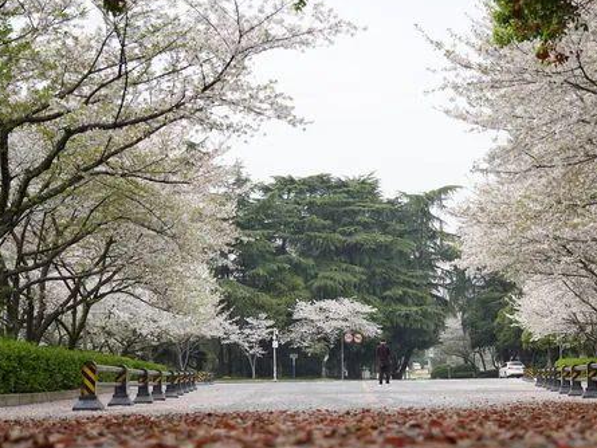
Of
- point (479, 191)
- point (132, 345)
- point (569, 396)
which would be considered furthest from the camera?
point (132, 345)

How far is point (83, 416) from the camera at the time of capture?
13.0 metres

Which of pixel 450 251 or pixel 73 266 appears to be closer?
pixel 73 266

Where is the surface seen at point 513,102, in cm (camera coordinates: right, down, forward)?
(451, -255, 1756)

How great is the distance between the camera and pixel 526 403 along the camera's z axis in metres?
15.7

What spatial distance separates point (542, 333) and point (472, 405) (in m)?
34.3

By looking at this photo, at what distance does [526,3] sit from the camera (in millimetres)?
10052

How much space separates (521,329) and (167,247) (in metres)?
47.6

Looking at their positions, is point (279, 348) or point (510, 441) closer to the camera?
point (510, 441)

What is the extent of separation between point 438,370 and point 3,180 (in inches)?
2433

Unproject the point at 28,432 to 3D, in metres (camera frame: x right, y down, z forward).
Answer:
(-2.32, 1.80, 7.26)

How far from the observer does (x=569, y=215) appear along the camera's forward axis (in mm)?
20275

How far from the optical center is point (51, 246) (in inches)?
992

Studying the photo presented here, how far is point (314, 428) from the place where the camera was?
23.4 feet

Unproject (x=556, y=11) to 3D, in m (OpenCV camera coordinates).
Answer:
(3.13, -2.59, 10.16)

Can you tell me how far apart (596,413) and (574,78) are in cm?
780

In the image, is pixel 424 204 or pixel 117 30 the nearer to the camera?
pixel 117 30

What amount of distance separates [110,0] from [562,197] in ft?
38.9

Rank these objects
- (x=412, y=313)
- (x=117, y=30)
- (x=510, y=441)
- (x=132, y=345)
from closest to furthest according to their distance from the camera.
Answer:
(x=510, y=441), (x=117, y=30), (x=132, y=345), (x=412, y=313)

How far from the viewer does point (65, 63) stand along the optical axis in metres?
17.5

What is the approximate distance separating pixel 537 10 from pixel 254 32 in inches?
334

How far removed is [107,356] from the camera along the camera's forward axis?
1271 inches

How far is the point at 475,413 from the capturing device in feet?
33.5
